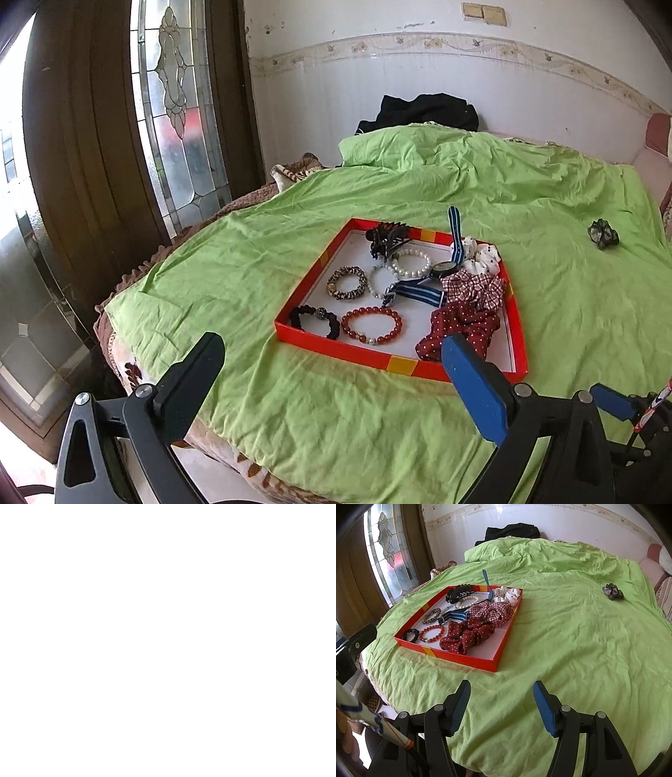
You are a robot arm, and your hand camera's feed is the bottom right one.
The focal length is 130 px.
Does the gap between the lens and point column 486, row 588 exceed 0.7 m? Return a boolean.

false

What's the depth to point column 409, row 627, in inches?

About 10.8 in from the camera.

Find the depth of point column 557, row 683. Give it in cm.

Somewhere near 17.0 cm.

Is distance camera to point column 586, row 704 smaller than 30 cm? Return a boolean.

true

